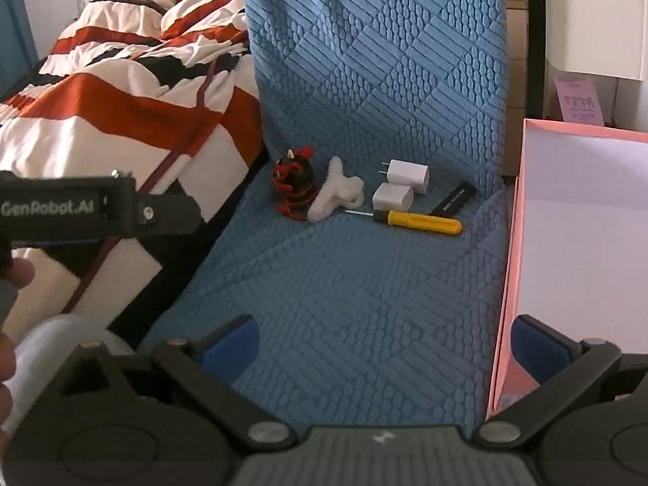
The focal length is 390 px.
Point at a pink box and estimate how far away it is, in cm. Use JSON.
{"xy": [642, 239], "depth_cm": 42.5}
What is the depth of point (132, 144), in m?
0.42
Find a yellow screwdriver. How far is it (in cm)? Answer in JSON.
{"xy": [445, 225], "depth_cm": 48.1}
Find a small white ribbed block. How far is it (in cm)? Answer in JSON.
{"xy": [392, 196], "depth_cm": 52.3}
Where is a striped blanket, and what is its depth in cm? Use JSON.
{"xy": [147, 88], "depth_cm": 49.4}
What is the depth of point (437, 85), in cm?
47.8
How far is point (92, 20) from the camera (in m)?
1.04
